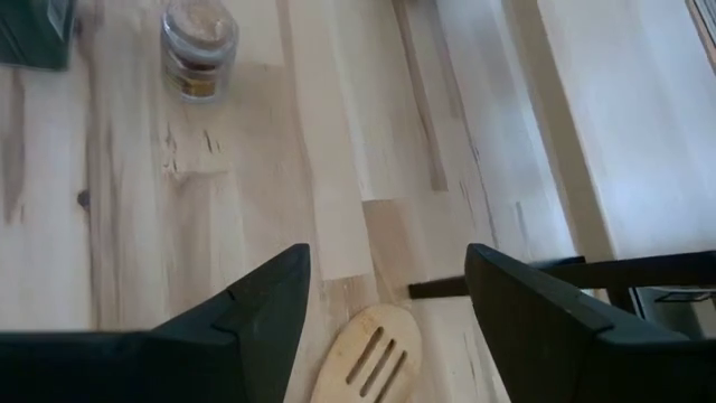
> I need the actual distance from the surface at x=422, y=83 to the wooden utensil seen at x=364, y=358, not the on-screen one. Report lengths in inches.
9.6 in.
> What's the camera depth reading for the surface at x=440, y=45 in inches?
14.4 in.
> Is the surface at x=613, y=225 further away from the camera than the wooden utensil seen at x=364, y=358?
No.
